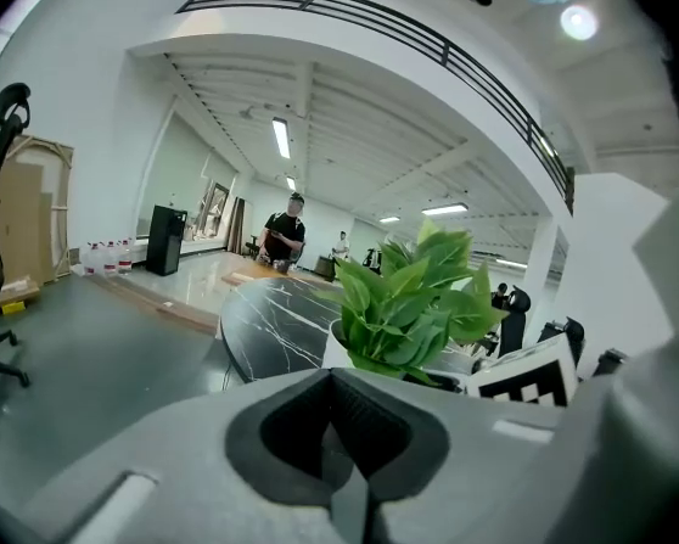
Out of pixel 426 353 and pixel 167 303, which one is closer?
pixel 426 353

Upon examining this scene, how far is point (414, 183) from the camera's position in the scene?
121.66 inches

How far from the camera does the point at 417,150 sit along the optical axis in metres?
2.272

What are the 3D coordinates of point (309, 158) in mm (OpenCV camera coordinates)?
(-630, -2495, 3661)

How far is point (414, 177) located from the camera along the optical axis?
2.890 metres

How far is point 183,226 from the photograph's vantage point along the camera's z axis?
7.758ft

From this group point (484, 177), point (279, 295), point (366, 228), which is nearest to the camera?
point (279, 295)

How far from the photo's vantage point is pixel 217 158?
11.721 feet

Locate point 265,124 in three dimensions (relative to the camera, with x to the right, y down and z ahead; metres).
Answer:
(-1.242, -2.590, 2.585)

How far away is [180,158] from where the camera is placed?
2.365 meters

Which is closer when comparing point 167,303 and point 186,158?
point 167,303

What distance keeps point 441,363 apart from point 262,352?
0.430 metres

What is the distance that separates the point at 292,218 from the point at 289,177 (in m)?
3.141

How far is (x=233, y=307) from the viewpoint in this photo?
349 millimetres

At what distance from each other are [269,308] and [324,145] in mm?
3480

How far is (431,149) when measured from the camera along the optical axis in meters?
2.120

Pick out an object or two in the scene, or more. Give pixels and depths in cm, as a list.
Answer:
- person (286,234): 219.3 cm
- plant (410,301): 19.5 cm

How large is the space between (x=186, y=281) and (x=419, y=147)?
3.921 metres
